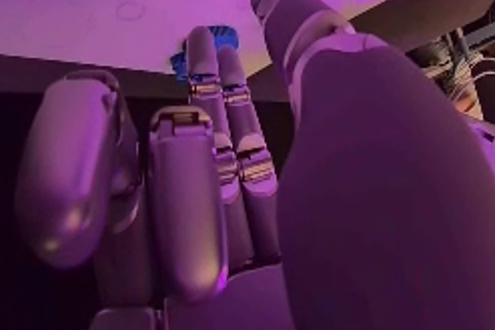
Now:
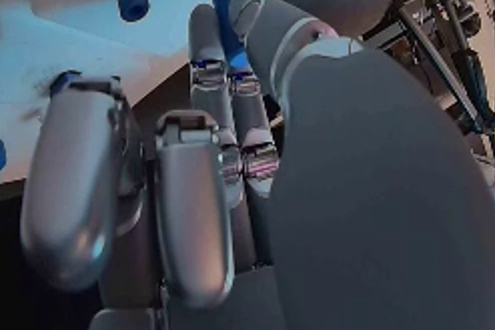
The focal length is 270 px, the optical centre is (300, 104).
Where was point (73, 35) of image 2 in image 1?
out of view
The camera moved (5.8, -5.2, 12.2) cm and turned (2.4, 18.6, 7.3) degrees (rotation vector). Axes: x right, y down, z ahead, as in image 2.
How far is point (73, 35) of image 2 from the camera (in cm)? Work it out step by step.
In image 1: out of view, so can't triangulate
Estimated depth ≈ 10.9 cm
